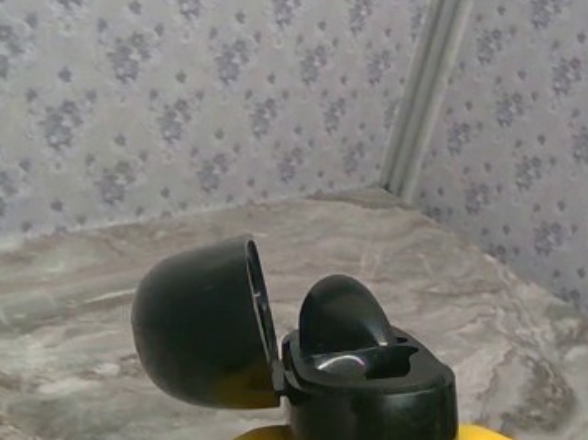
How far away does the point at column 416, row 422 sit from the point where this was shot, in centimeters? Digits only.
7.0
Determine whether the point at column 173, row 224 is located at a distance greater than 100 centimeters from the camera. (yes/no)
No.
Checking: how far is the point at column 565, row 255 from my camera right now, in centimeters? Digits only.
78.4
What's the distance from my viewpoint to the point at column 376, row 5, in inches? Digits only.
31.3
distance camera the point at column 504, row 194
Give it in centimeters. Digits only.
84.1
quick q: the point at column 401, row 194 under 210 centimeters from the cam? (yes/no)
Yes.
